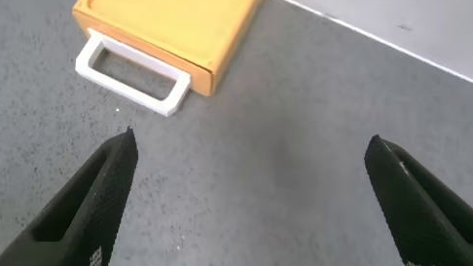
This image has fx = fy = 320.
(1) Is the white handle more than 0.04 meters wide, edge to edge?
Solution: yes
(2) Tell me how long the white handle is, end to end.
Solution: At its longest, the white handle measures roughly 0.147 meters.
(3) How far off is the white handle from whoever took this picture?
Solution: Measured from the camera, the white handle is 0.400 meters away.
